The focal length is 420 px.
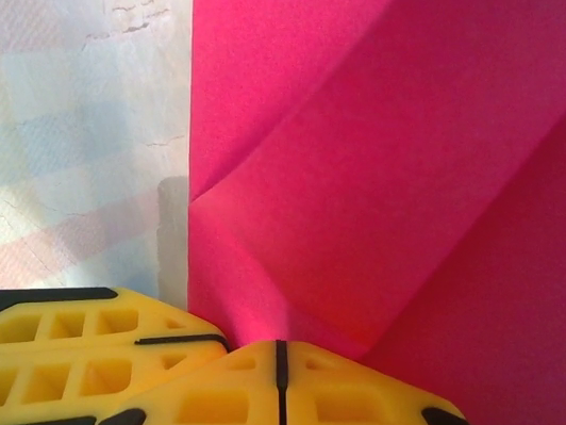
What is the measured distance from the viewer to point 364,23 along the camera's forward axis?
0.060 metres

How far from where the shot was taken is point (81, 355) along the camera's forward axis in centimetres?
9.7

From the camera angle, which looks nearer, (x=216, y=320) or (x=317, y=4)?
(x=317, y=4)

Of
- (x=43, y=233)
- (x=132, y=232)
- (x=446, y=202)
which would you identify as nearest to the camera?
(x=446, y=202)

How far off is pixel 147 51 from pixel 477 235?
0.257 feet

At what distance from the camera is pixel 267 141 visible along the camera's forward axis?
0.079 meters

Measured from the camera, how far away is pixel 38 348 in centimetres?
9.7

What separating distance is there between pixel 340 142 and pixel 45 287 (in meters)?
0.203

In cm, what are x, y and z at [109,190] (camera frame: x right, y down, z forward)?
(-5.5, -0.7, 13.0)

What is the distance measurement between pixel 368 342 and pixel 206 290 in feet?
0.156

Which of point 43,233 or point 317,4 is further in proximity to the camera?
point 43,233

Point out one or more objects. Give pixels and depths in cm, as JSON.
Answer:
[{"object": "paper", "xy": [419, 162], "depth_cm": 6.2}]

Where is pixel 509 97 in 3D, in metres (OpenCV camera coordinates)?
(0.028, -0.014, 0.052)

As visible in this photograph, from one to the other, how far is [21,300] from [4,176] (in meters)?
0.107

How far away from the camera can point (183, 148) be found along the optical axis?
0.322 ft

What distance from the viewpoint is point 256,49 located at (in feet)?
0.241

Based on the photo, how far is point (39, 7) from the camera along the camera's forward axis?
0.384 feet

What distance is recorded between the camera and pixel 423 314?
7.2 cm
